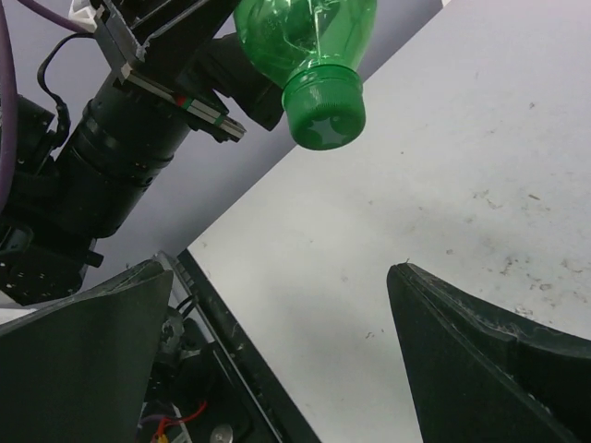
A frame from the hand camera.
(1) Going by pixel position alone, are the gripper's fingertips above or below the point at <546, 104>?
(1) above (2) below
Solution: 2
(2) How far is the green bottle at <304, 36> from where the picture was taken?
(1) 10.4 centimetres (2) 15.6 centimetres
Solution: 2
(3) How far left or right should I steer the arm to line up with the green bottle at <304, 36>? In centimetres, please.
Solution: 1.0 centimetres right.
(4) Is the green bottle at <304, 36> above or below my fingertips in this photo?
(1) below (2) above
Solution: 2
